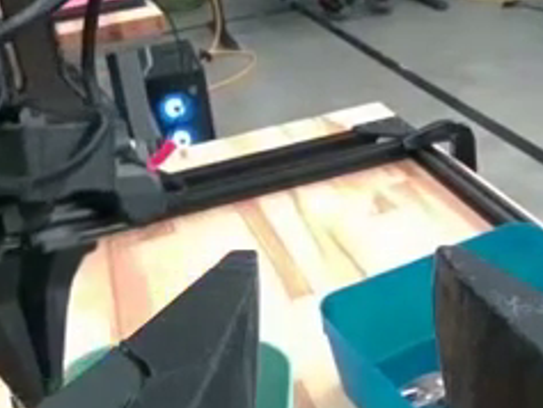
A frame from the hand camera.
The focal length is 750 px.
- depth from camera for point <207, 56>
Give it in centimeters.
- 434.6 centimeters
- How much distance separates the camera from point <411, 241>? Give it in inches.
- 27.3 inches
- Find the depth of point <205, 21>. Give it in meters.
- 4.804 meters
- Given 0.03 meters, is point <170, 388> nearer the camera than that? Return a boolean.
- False
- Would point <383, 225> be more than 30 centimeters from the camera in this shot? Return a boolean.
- True
